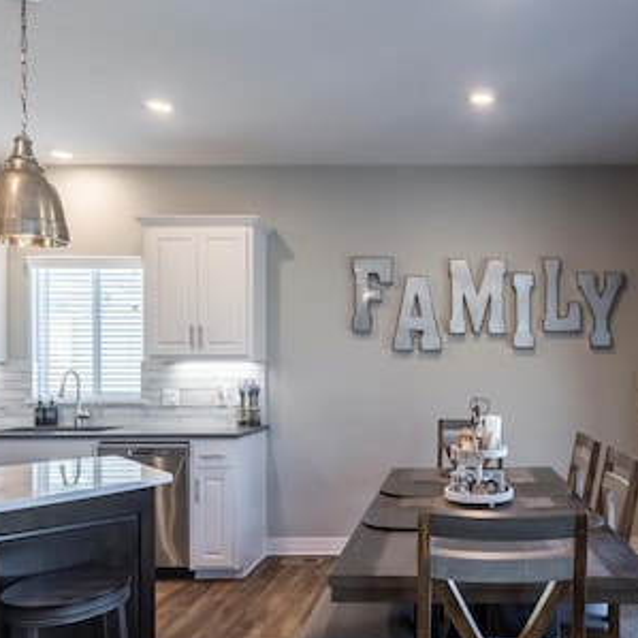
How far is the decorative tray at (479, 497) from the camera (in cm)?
276.2
